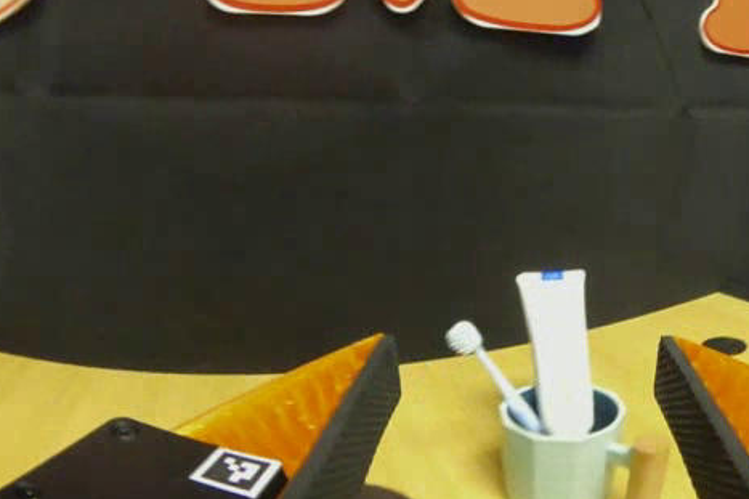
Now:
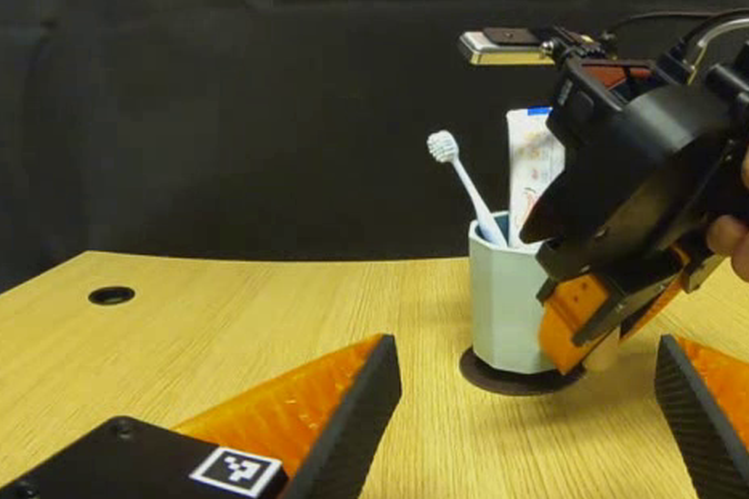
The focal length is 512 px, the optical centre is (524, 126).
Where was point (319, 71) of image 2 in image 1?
[100, 183]
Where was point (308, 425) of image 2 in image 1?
on the gripper
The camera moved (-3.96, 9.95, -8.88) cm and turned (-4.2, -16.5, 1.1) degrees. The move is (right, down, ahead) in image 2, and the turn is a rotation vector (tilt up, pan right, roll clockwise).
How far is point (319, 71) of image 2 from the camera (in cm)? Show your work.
In image 1: (100, 183)
Lens distortion: too large to triangulate
Depth by eye ≈ 50.8 cm
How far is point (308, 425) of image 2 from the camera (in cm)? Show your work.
In image 1: it moves with the camera, so can't triangulate
Depth by eye ≈ 9.2 cm
